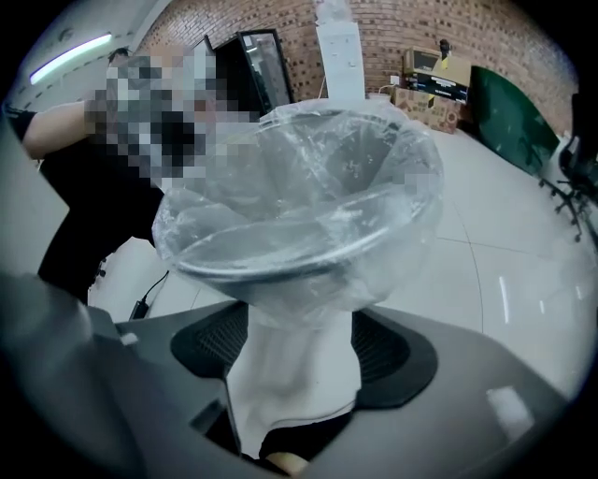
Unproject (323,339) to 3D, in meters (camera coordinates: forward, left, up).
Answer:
(0.255, -0.052, -0.222)

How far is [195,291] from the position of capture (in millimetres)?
388

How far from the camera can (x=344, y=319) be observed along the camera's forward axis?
27.0 centimetres

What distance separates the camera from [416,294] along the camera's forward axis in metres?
0.255

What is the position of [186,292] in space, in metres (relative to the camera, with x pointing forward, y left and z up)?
(0.391, 0.390, -0.202)

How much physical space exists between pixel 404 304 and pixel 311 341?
0.219 meters

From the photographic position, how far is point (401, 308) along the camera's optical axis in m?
0.248

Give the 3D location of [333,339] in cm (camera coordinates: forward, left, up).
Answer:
(25.2, -7.2, -22.0)

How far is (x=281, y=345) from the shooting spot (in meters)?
0.265

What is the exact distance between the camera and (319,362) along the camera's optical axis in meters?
0.229

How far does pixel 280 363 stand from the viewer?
241mm

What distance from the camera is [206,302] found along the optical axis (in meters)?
0.359

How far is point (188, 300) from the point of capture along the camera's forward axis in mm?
371
